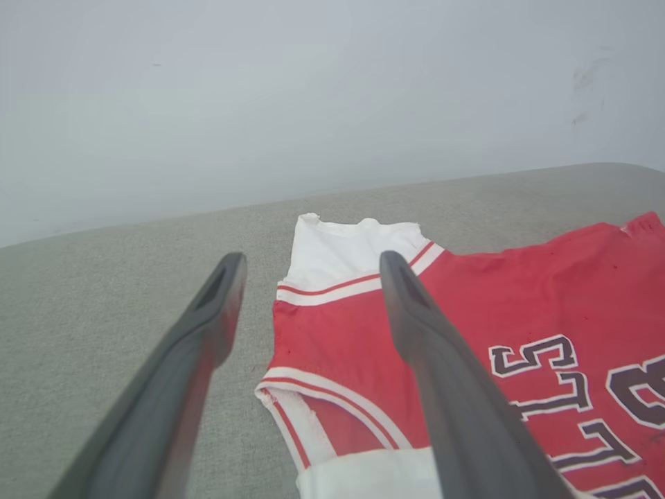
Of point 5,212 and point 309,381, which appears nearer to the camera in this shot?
point 309,381

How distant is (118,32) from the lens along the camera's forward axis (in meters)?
0.46

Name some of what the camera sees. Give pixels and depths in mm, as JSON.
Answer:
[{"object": "garment", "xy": [542, 299], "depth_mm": 287}]

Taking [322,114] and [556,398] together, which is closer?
[556,398]

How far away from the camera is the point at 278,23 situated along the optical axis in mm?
500

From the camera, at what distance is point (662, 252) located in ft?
1.09

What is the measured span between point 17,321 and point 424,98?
0.66m

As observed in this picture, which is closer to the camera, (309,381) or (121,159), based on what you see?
(309,381)

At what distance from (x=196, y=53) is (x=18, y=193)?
38.7 centimetres

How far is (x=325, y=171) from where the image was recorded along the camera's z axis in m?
0.66

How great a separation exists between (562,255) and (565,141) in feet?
1.98

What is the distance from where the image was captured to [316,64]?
54.7 cm

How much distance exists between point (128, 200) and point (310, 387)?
0.54 meters

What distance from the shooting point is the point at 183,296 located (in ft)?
0.99

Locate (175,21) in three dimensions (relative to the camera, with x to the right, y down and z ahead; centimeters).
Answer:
(-22.7, -33.0, 46.6)

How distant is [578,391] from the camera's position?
0.23 meters

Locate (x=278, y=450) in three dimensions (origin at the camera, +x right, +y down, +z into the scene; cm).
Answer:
(-3.2, 11.8, 20.2)

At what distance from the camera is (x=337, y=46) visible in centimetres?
53.9
